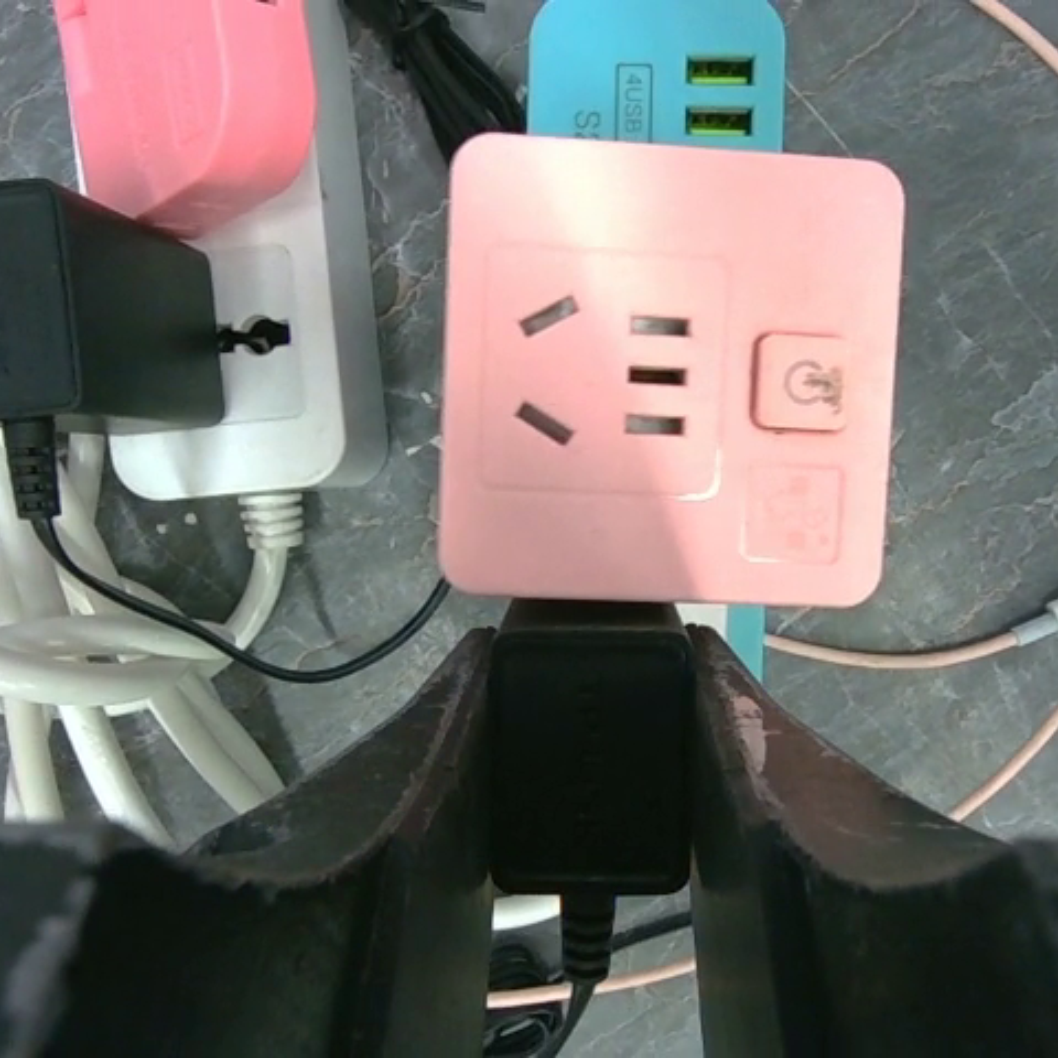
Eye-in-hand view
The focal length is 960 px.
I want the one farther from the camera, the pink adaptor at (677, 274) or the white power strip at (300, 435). The white power strip is the more distant one.
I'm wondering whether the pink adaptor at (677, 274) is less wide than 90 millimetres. Yes
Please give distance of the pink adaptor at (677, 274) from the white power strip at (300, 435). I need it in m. Roughly 0.097 metres.
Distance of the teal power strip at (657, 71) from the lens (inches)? Around 7.0 inches.
